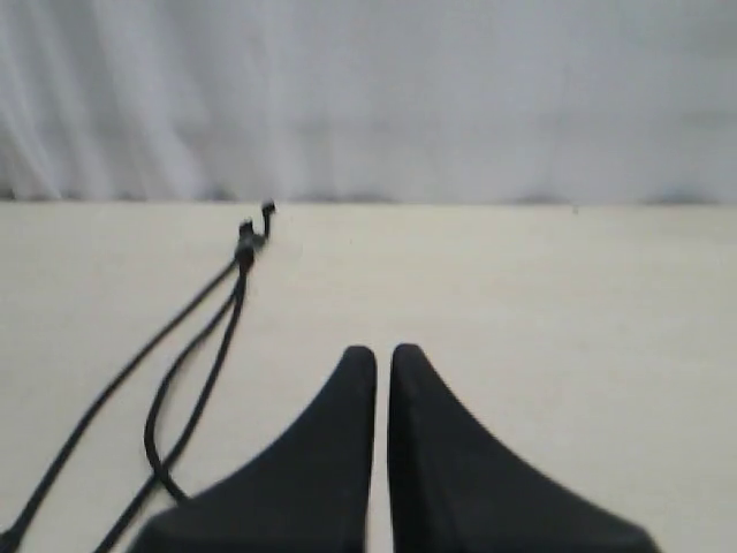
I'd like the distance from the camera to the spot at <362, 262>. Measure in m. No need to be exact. Its depth is about 0.63 metres.
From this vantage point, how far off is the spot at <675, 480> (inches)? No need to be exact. That's 15 inches.
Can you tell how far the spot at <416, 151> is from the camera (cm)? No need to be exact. The depth is 70 centimetres.
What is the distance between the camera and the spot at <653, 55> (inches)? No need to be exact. Depth: 24 inches.
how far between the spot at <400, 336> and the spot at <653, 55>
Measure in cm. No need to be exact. Roughly 40 centimetres in a straight line.
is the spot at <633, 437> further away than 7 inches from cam Yes.
